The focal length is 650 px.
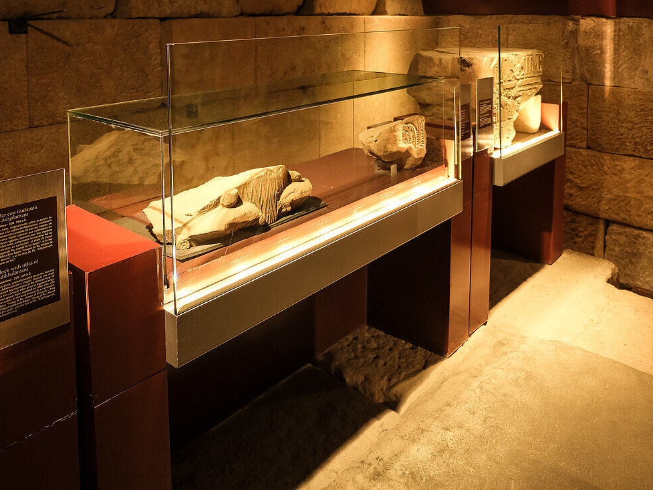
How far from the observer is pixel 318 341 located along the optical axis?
365cm

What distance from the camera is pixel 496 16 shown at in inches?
206

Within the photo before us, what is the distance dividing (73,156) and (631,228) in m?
4.28

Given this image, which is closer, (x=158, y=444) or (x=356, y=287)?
(x=158, y=444)

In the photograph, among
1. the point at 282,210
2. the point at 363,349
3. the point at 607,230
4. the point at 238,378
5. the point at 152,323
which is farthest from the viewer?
the point at 607,230

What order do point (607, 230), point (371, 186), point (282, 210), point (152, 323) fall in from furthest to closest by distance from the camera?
point (607, 230)
point (371, 186)
point (282, 210)
point (152, 323)

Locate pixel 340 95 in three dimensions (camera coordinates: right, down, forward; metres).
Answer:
(0.05, -0.54, 2.35)

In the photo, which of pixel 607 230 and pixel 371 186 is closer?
pixel 371 186

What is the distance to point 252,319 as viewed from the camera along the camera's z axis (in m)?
2.05

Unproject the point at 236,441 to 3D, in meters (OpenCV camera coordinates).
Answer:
(-0.41, 0.89, 2.95)

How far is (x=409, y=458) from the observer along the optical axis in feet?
9.24

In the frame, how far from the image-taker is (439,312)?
143 inches

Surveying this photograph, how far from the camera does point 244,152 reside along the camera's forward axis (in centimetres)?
211

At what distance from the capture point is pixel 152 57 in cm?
332

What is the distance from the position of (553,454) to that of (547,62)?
2.43 m

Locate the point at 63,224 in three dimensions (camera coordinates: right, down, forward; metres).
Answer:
(-0.64, -0.05, 1.60)

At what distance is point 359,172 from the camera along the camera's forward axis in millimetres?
2617

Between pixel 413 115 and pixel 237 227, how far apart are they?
117 cm

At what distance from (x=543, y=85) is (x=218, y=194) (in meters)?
2.87

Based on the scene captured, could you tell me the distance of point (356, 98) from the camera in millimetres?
2387

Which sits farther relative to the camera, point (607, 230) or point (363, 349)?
point (607, 230)

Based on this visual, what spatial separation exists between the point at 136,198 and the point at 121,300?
341 millimetres

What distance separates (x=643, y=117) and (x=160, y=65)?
3.45 m
